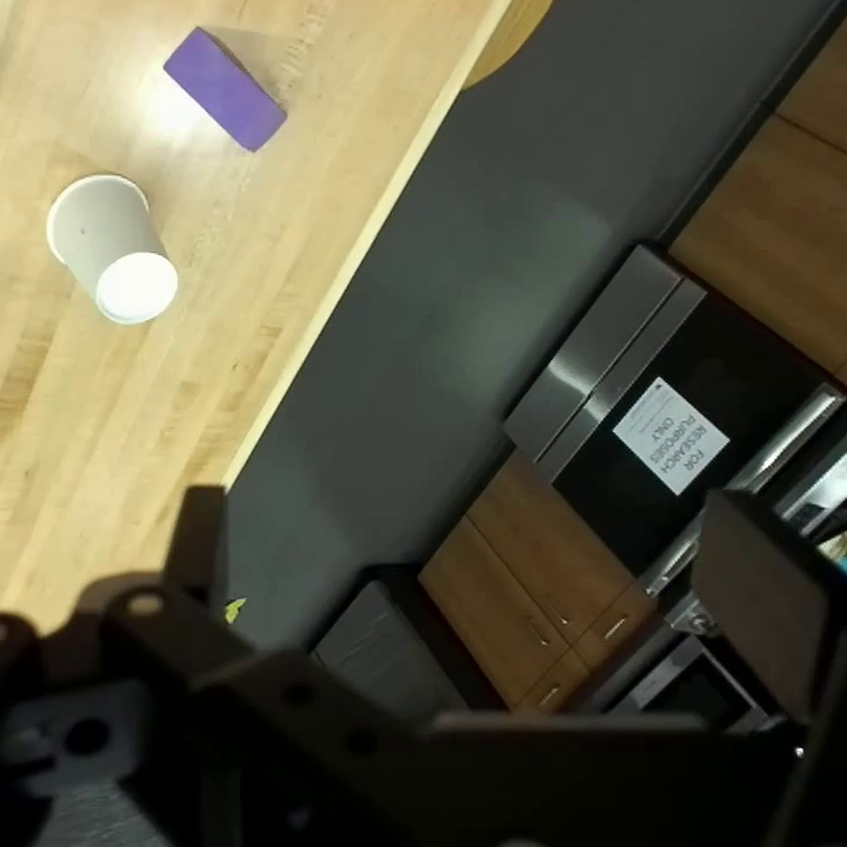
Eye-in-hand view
The width of the white cup is 0.066 m.
End to end, the white cup spans about 0.115 m.
